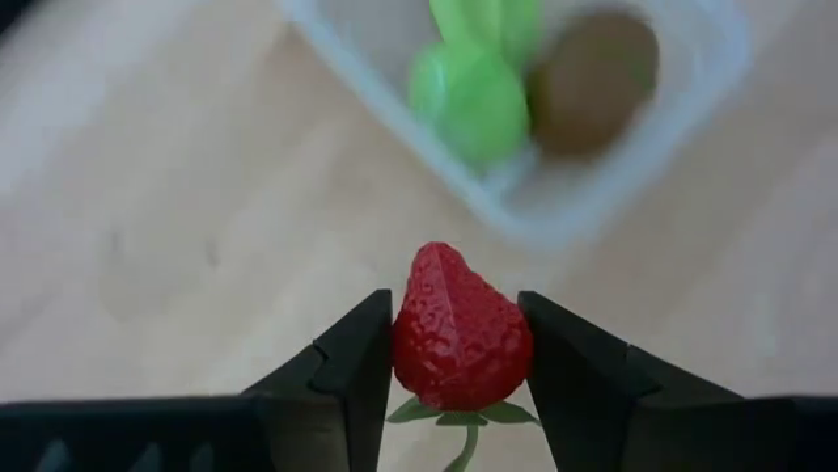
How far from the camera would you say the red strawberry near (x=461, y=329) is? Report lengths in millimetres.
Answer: 83 millimetres
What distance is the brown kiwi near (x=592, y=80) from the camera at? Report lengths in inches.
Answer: 6.2 inches
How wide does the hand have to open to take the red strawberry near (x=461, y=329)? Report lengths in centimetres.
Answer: 2.9 centimetres
